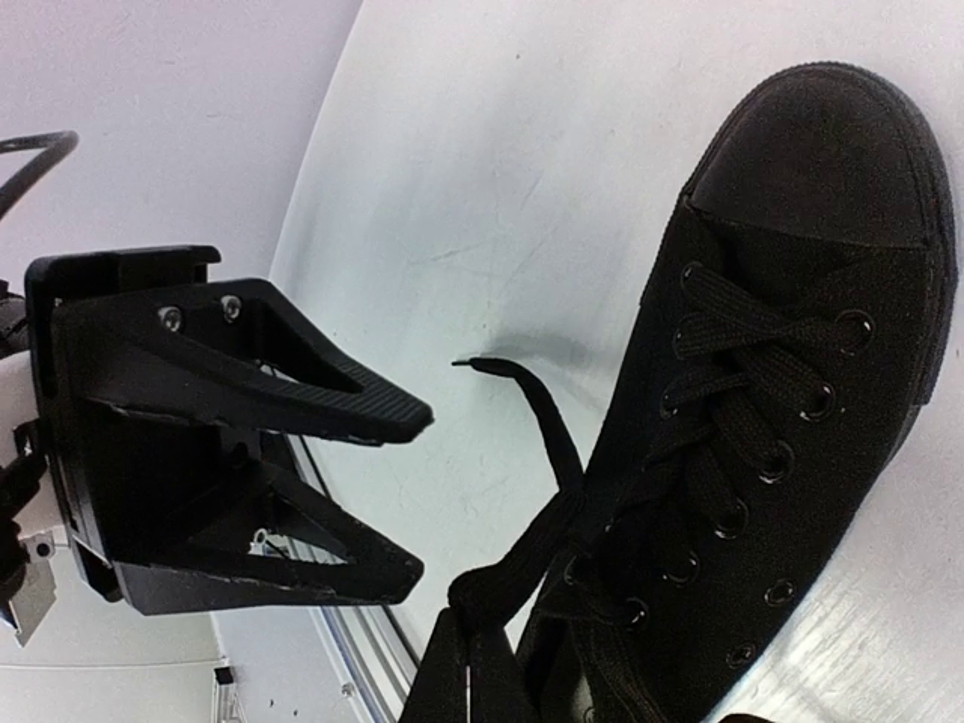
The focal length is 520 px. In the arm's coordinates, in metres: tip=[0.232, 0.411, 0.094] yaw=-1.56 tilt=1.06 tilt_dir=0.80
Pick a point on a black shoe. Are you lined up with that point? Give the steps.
Black shoe: at (785, 353)
Where the gripper would land if lowered vertically: (583, 594)
Offset right in the picture ≈ 0.046 m
Offset up in the picture ≈ 0.053 m
Picture right, in the arm's axes = (cos(yaw), sin(yaw)) = (cos(-1.56), sin(-1.56)) = (0.011, -1.000)
Picture up, in the arm's axes = (-sin(yaw), cos(yaw)) = (1.000, 0.011)
Move = offset right · picture right + offset up · picture up = 0.046 · (0.011, -1.000) + 0.053 · (1.000, 0.011) = (0.054, -0.045) m
Target = tip + move = (0.232, 0.411) + (0.054, -0.045) = (0.286, 0.366) m
Length of the move = √(0.054² + (-0.045)²) = 0.070 m
Lined up (within 0.02 m)? 0.070 ≥ 0.02, so no
